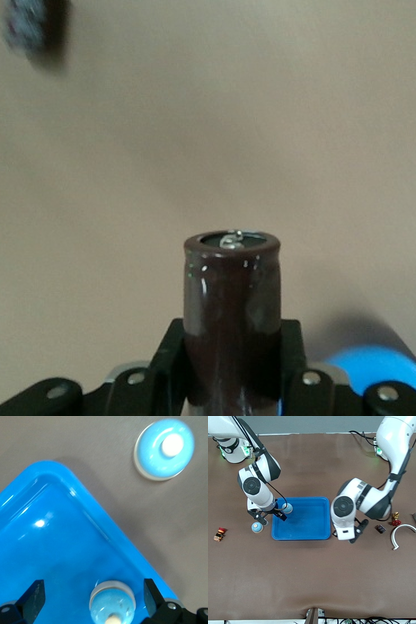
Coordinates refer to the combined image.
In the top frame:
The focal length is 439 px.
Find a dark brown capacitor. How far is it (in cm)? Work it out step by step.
Location: (230, 332)
Endpoints: (184, 338), (280, 338)
Apparent size = 280 - 184 = 96 px
Real size ≈ 2.9 cm
Depth = focal length * real size / apparent size = 439 * 2.9 / 96 = 13.3 cm
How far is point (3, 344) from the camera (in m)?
0.341
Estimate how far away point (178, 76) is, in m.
0.288
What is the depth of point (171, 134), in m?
0.294
